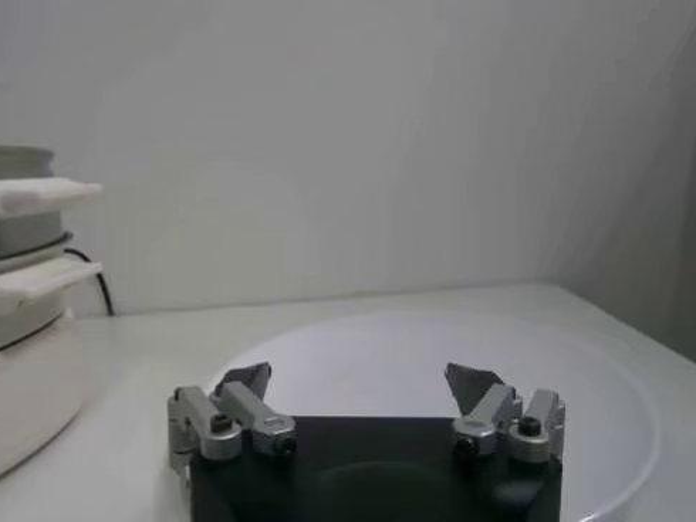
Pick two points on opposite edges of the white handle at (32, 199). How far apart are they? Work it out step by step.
Physical span ≈ 2.4 cm
Endpoints: (31, 179), (33, 215)
Span in the image = √((33 - 31)² + (215 - 179)²) = 36 px
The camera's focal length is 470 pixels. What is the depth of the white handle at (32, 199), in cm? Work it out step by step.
Distance from the camera = focal length · physical span / span in the image = 470 · 2.4 / 36 = 31.3 cm
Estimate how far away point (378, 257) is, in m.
0.671
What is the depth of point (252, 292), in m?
0.677
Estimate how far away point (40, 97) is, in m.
0.607
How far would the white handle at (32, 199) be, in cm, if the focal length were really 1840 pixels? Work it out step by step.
Distance from the camera = focal length · physical span / span in the image = 1840 · 2.4 / 36 = 122.7 cm
